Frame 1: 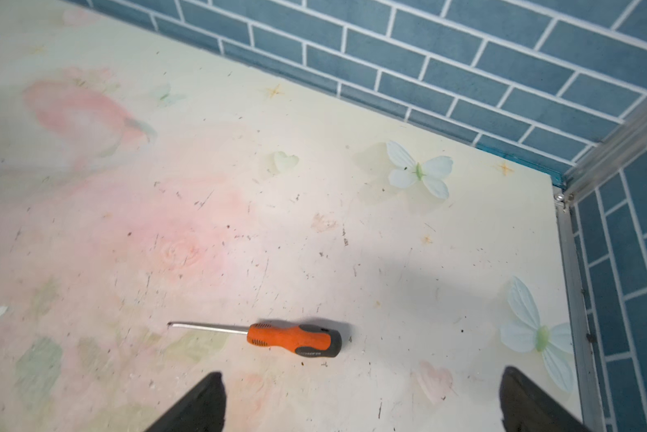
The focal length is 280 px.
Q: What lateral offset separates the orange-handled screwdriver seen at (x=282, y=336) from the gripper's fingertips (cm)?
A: left 6.4 centimetres
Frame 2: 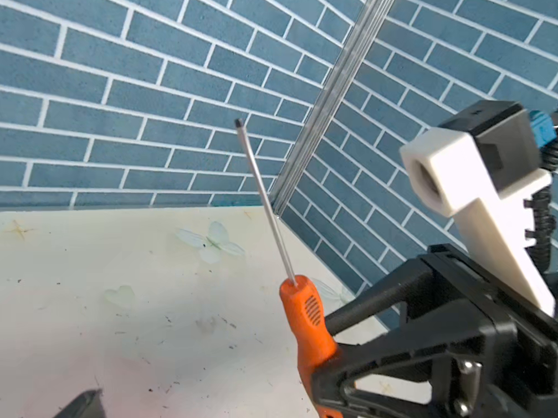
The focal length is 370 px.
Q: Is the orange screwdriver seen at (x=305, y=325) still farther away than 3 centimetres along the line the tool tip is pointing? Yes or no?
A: yes
